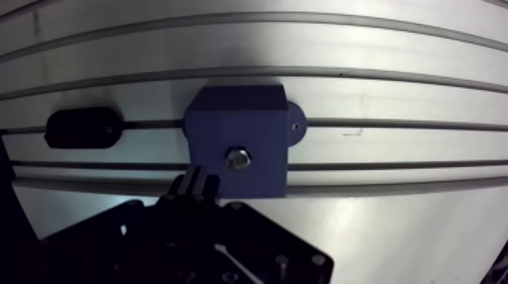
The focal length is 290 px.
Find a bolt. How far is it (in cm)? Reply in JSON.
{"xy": [239, 158], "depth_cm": 21.2}
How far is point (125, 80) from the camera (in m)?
0.268
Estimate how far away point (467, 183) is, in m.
0.295
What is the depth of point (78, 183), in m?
0.322
